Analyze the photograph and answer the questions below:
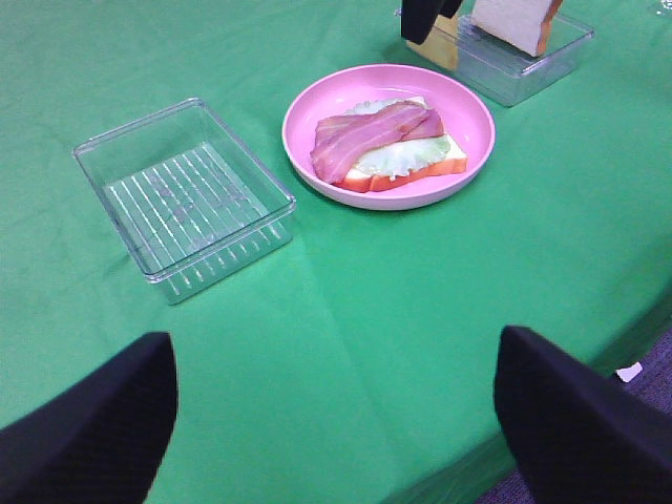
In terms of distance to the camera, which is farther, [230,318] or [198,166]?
[198,166]

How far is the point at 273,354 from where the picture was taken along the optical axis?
0.392 meters

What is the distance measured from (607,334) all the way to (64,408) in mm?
406

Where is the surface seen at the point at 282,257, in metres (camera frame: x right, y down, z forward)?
(-0.044, 0.025, 0.451)

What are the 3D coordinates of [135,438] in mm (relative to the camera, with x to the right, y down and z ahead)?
(-37, 39, 99)

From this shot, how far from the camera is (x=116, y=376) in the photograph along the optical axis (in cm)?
9.4

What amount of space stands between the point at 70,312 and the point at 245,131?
9.98 inches

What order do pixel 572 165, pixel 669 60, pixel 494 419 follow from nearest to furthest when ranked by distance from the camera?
pixel 494 419, pixel 572 165, pixel 669 60

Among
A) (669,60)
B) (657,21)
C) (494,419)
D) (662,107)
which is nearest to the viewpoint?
(494,419)

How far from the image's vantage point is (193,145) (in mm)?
550

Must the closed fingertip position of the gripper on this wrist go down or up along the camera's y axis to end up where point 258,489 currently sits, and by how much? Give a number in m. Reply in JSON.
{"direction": "down", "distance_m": 0.133}

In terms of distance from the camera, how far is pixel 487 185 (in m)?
0.500

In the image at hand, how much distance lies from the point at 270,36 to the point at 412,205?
368mm

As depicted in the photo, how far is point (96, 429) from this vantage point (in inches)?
3.29

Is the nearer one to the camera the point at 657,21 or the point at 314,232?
the point at 314,232

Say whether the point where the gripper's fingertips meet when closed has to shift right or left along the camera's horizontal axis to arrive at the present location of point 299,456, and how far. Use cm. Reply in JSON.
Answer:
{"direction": "left", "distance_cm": 2.2}

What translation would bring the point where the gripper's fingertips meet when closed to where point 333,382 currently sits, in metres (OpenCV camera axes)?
(0.000, 0.079, 0.255)

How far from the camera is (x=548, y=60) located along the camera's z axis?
0.556m

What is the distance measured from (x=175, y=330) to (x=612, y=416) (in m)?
0.371

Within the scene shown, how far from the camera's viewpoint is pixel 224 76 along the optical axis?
638 millimetres

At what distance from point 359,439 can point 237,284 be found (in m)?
0.161

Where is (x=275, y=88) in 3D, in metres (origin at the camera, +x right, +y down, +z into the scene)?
(-0.069, -0.167, 0.617)

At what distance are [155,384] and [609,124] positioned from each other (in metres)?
0.571

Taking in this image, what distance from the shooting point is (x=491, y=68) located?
567 mm

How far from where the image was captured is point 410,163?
488mm

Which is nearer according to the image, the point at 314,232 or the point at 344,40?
the point at 314,232

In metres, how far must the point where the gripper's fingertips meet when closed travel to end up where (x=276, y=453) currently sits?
0.256
